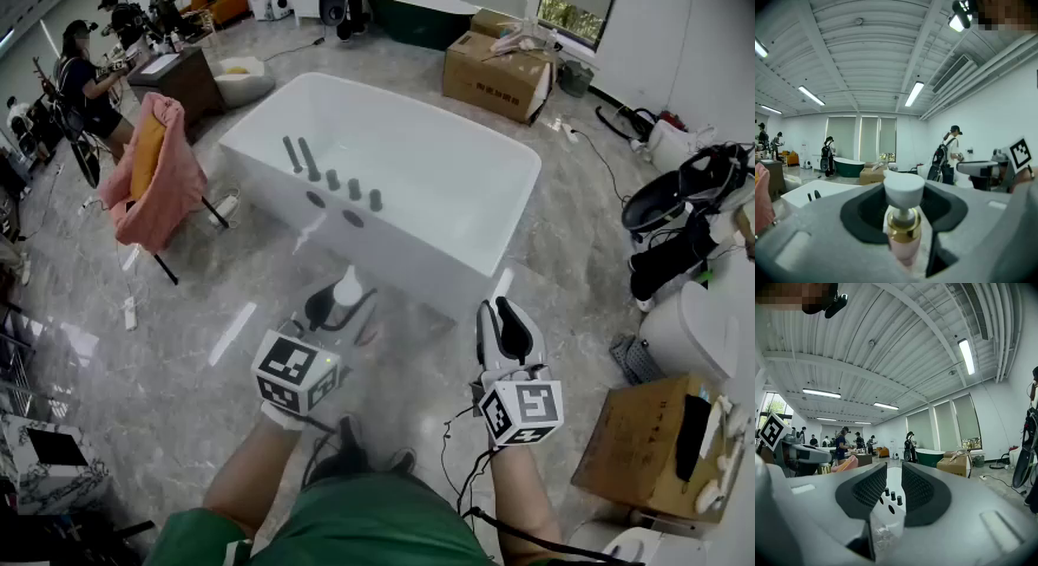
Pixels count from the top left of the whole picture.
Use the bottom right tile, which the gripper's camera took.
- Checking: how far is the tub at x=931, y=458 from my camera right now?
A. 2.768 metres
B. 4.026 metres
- A. 2.768 metres
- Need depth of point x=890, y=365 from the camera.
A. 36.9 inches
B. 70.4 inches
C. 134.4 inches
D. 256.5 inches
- B. 70.4 inches
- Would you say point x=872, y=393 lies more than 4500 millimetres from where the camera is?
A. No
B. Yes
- A. No
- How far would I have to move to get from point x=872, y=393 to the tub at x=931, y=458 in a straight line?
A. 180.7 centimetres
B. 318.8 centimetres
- B. 318.8 centimetres
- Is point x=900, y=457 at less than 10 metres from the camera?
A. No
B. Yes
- B. Yes
